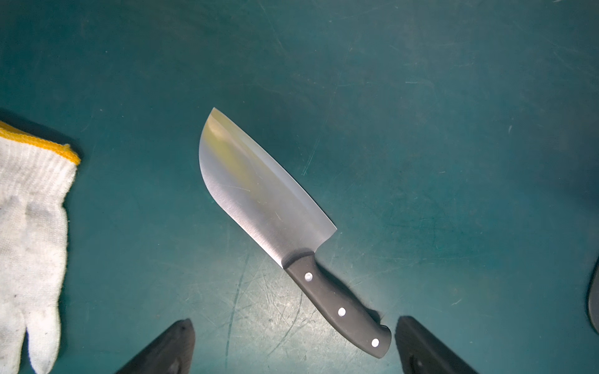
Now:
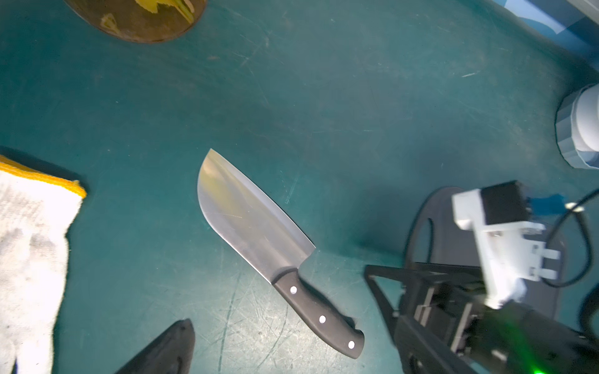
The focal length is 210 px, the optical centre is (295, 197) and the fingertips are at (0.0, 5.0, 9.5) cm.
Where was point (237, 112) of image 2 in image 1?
[245, 62]
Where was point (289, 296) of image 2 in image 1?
[304, 284]
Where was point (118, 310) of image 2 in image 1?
[120, 286]
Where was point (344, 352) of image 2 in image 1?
[367, 351]
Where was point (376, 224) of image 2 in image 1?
[414, 203]
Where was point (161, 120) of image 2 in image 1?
[157, 73]
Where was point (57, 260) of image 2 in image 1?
[55, 231]
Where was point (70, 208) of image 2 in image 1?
[64, 175]
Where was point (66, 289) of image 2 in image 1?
[68, 261]
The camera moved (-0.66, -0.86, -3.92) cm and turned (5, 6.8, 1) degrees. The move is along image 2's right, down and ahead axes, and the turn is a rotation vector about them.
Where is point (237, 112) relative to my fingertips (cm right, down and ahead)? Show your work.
Same point in image 1: (245, 62)
Lens distortion: small
Corrected for the turn = (245, 62) rotated by (-5, -6.8, -1) degrees = (219, 83)
Parallax in y = 83 − 112 = -29 px
Pixels from centre = 83 − 197 = -114 px
Depth = (focal length × move down − pixels from centre × move ahead) ÷ parallax = (210 × (-0.86) − (-114) × (-3.92)) ÷ (-29) = (-180.6 − 446.88) ÷ (-29) = -627.48 ÷ (-29) = 21.6 cm
Right of the camera ≈ -6.0 cm
Down from the camera ≈ -8.2 cm
From the fingertips = (right, down, depth) − fingertips = (-6.0, -8.2, 21.6) − (0.0, 5.0, 9.5) = (-6.0, -13.2, 12.1) cm
If I closed now, would that point be between the fingertips? no
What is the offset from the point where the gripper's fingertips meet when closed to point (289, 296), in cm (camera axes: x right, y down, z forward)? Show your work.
Same point in image 1: (304, 284)
Lens distortion: small
Corrected for the turn = (304, 284) rotated by (-5, -6.8, -1) degrees = (281, 307)
Parallax in y = 307 − 296 = 11 px
Pixels from centre = 307 − 197 = 110 px
Depth = (focal length × move down − pixels from centre × move ahead) ÷ parallax = (210 × (-0.86) − 110 × (-3.92)) ÷ 11 = (-180.6 − (-431.2)) ÷ 11 = 250.6 ÷ 11 = 22.8 cm
Right of the camera ≈ -0.6 cm
Down from the camera ≈ 10.0 cm
From the fingertips = (right, down, depth) − fingertips = (-0.6, 10.0, 22.8) − (0.0, 5.0, 9.5) = (-0.6, 5.0, 13.3) cm
If I closed now, would that point be between the fingertips? no
